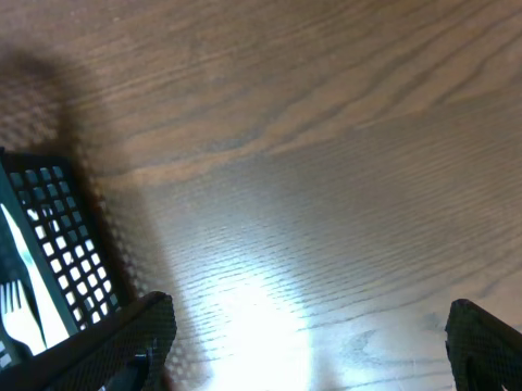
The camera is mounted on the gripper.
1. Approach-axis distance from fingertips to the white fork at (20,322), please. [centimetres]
15.2 cm
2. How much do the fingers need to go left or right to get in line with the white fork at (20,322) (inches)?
9.7 in left
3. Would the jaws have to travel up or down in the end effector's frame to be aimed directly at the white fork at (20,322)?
down
